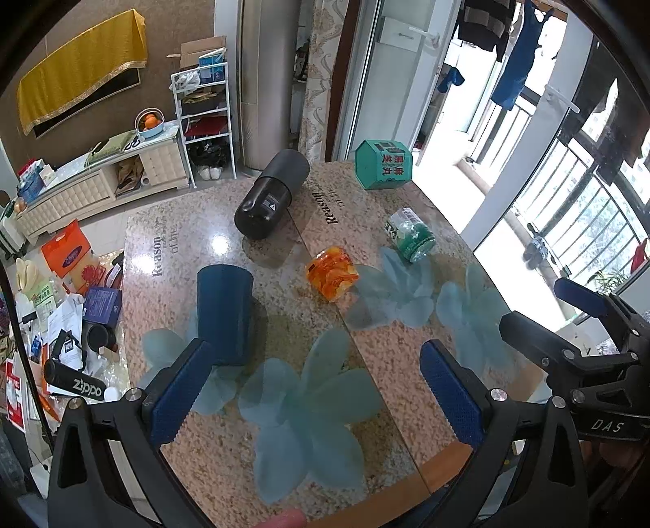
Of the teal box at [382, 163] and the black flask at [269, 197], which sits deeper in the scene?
the teal box
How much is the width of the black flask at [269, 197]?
7.0 cm
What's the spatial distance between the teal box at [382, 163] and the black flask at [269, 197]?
23.5 cm
